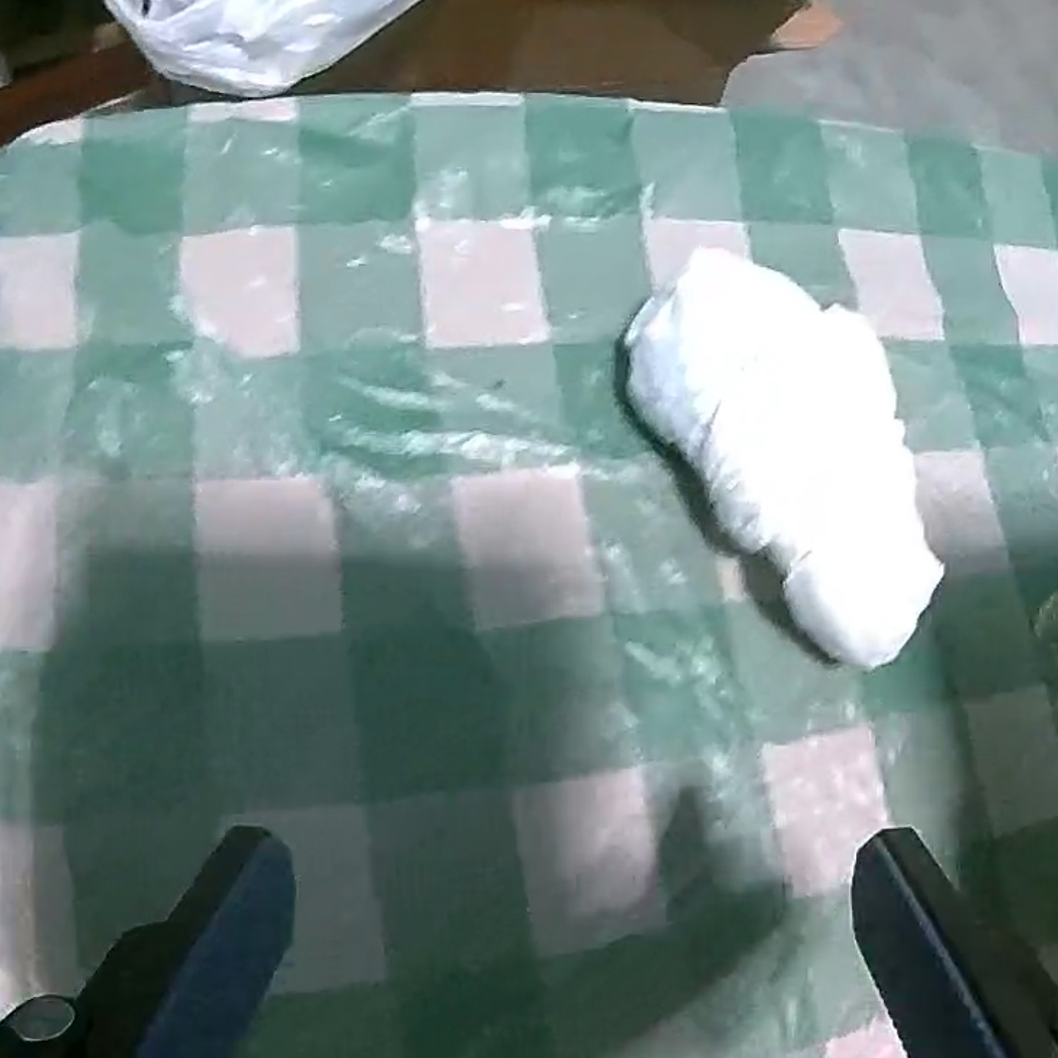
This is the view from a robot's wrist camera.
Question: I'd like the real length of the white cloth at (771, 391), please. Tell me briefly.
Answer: 8.7 cm.

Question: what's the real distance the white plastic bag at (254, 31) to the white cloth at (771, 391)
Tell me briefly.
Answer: Somewhere around 30.1 cm.

